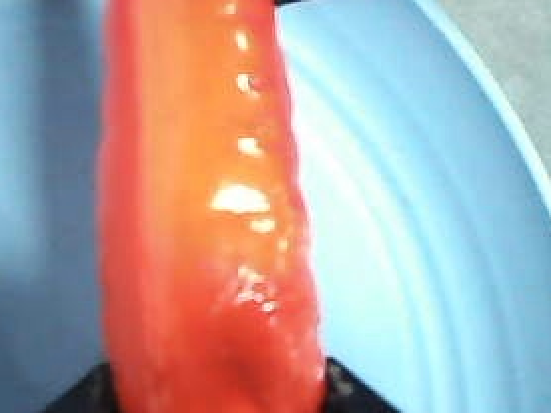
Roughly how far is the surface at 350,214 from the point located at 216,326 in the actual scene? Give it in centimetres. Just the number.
11.7
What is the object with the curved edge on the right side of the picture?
It looks like a round plate or shallow dish.
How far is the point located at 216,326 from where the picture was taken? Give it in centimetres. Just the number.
11.0
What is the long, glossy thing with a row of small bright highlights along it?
A long, smooth item, perhaps a vegetable
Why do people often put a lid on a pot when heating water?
A lid keeps the heat in, so the water boils sooner.
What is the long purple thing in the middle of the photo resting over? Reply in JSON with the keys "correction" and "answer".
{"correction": "The long thing is red-orange, not purple.", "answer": "something blue with a curved rim"}
